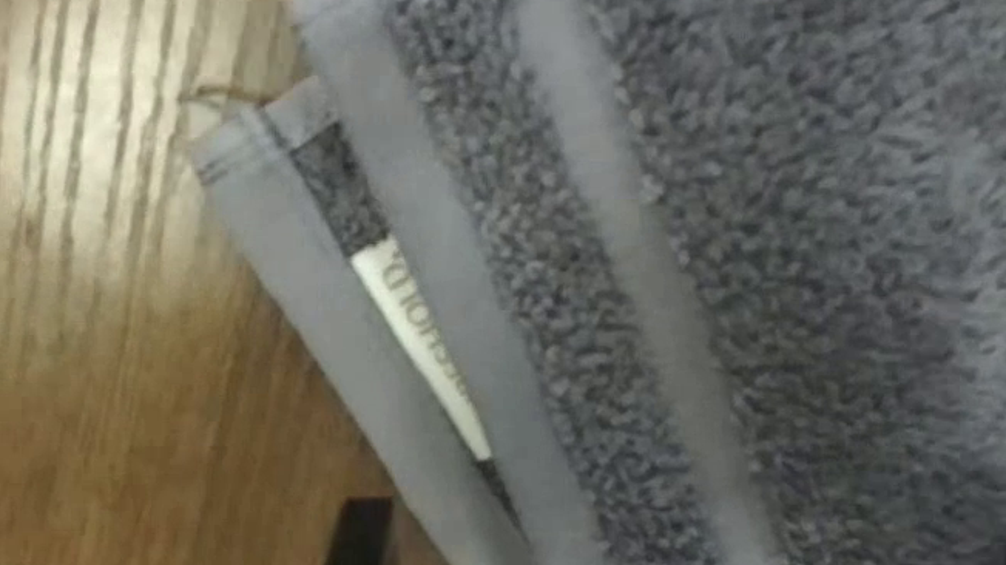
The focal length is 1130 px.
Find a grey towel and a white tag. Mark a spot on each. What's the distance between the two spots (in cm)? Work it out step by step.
Grey towel: at (937, 175), depth ≈ 16.8 cm
White tag: at (381, 260), depth ≈ 18.1 cm
Offset in the image plane ≈ 8.5 cm
Depth offset = 18.1 - 16.8 = 1.3 cm
Total distance = sqrt(offset in the image plane^2 + depth offset^2) = sqrt(8.5^2 + 1.3^2) = 8.6 cm
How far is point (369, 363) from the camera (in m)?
0.187
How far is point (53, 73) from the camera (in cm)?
17.2
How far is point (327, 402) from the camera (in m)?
0.191
